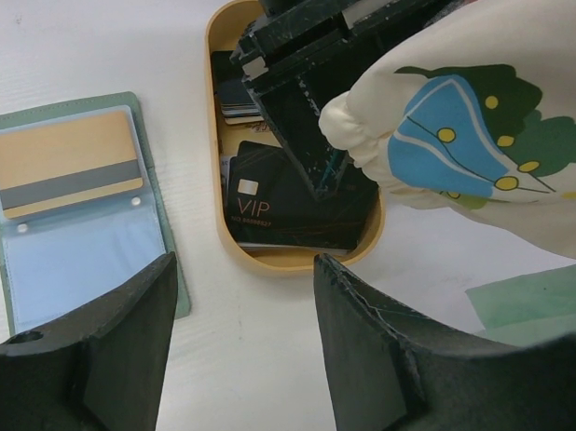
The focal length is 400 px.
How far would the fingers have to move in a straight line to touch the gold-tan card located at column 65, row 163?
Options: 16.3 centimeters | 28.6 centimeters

16.3 centimeters

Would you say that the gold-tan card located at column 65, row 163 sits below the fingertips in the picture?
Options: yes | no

no

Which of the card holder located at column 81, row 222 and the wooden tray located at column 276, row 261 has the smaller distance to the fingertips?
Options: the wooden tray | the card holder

the wooden tray

